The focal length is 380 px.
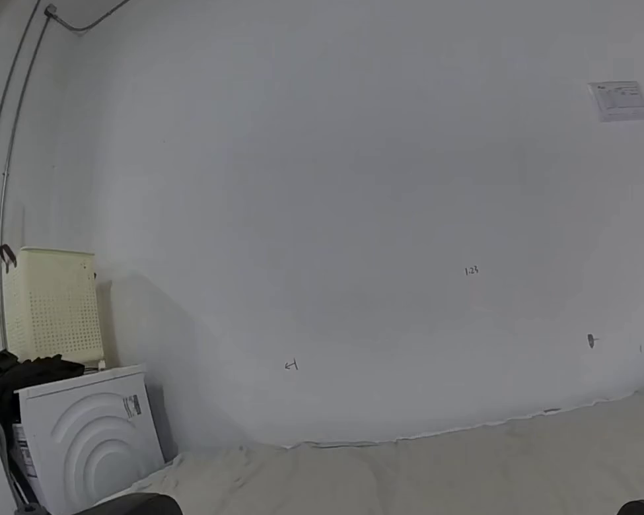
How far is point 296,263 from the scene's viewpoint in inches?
50.35

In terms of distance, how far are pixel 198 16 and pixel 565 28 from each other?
65.42 inches

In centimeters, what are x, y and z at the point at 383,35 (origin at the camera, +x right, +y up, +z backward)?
(19.1, 85.5, -128.7)

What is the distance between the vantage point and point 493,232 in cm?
106.9

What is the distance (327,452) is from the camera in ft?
3.182

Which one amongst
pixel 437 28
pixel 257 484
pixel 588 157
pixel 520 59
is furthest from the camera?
pixel 437 28

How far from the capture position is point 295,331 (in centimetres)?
125.3

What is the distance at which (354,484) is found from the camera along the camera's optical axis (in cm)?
70.4

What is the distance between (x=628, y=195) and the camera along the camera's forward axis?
3.040 ft

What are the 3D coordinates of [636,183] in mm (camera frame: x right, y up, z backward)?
(994, 289, -920)

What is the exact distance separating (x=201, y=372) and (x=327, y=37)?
1.382 meters

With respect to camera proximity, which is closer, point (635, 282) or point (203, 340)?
point (635, 282)

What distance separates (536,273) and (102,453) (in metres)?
1.510

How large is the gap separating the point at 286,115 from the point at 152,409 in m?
1.306

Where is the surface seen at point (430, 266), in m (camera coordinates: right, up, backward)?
(0.331, -0.024, -1.123)

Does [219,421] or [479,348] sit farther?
[219,421]

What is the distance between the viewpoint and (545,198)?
1025 mm

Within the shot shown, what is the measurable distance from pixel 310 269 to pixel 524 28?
1194 mm

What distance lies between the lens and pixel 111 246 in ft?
5.368

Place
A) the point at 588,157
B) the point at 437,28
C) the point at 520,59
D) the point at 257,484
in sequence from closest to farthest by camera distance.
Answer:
the point at 257,484 → the point at 588,157 → the point at 520,59 → the point at 437,28

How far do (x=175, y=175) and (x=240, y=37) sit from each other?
67.0cm

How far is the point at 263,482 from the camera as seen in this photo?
2.652ft

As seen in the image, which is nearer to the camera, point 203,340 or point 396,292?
point 396,292
